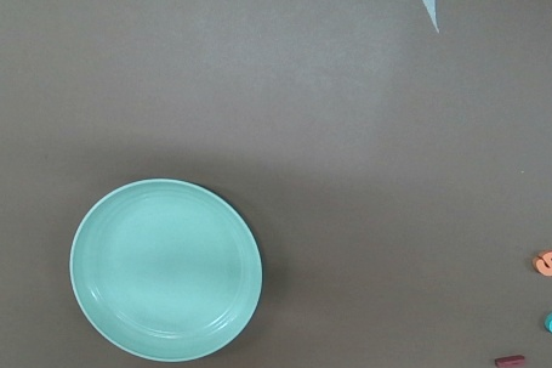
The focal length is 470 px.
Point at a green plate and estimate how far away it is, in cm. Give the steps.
Pixel: (166, 265)
Edges: (98, 202), (234, 338)
Size in pixels = sqrt((234 - 98)^2 + (338 - 202)^2) = 192 px
Actual size ≈ 19.5 cm
Depth = focal length * actual size / size in pixels = 470 * 19.5 / 192 = 47.7 cm
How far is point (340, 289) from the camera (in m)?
0.494
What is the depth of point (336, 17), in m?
0.427
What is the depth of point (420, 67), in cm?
43.2
